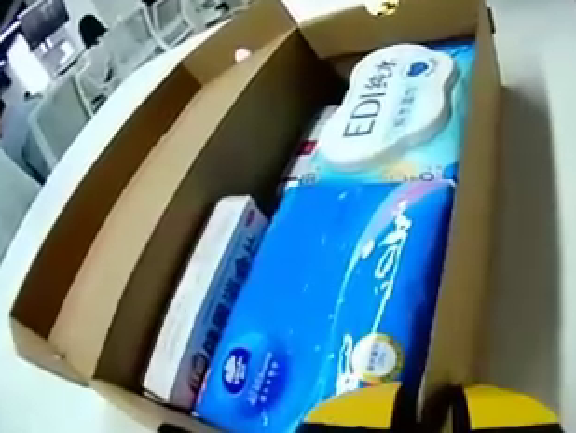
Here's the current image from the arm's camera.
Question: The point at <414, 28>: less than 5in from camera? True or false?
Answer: False.

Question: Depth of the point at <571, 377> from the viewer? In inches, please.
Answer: 5.3in.

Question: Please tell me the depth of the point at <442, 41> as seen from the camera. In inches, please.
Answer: 9.9in.

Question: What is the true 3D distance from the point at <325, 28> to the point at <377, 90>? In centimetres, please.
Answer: 10.3cm.

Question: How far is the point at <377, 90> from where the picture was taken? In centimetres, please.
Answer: 22.8cm.

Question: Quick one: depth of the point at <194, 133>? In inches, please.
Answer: 10.9in.

